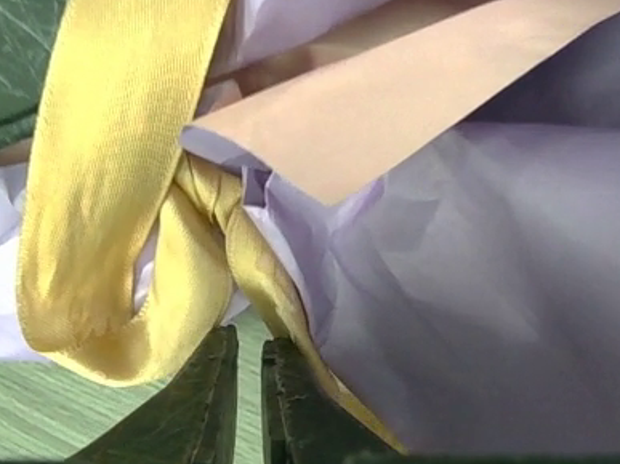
**Looking at this photo, what's the depth of the spot at (x=420, y=88)?
A. 9.9 cm
B. 18.4 cm**
A

**please estimate depth for the spot at (x=104, y=82)
A. 2.7 cm
B. 11.0 cm
C. 5.4 cm**
B

**At what distance from the camera does the spot at (x=4, y=64) appear?
A. 24.8 cm
B. 11.9 cm**
B

**For this image, determine the depth of the spot at (x=154, y=296).
A. 8.3 cm
B. 5.0 cm
C. 13.9 cm
D. 23.2 cm**
C

**Which one is deeper in the image, the spot at (x=32, y=416) or the spot at (x=202, y=272)?
A. the spot at (x=32, y=416)
B. the spot at (x=202, y=272)**
A

**How far is the spot at (x=420, y=88) located from the spot at (x=154, y=296)?
A. 11.7 cm
B. 19.6 cm
C. 7.0 cm**
C

**the depth at the spot at (x=23, y=80)?
A. 20.0 cm
B. 33.4 cm
C. 7.1 cm
D. 11.9 cm**
D

**Distance of the spot at (x=23, y=80) relative to the spot at (x=104, y=82)?
A. 2.0 cm
B. 4.2 cm**
A

